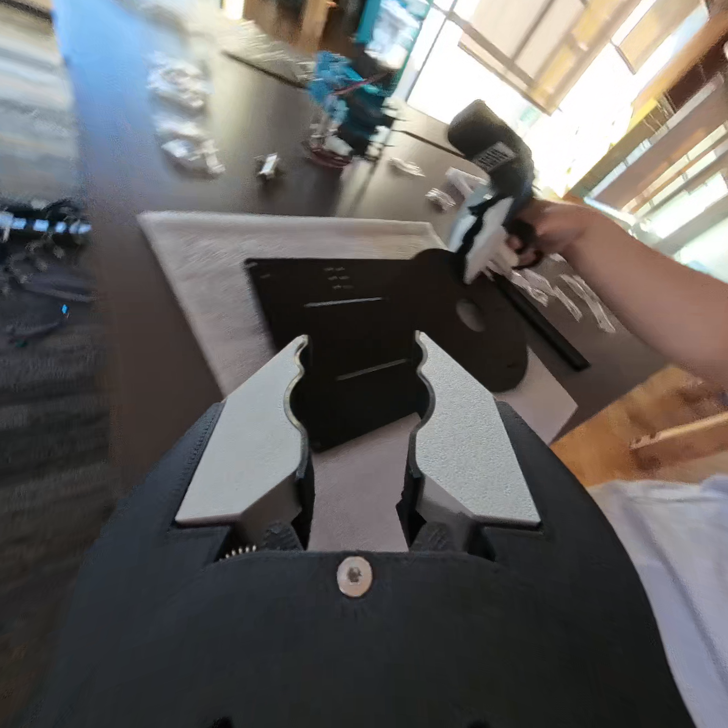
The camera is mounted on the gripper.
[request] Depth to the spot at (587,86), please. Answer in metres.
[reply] about 4.392 metres
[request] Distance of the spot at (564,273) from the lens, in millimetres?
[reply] about 567 millimetres
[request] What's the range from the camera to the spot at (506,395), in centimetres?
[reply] about 27.6 centimetres
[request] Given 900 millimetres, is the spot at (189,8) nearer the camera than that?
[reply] yes
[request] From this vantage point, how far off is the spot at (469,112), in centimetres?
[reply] about 30.4 centimetres
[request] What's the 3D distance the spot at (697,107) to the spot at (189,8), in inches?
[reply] about 301.6 inches
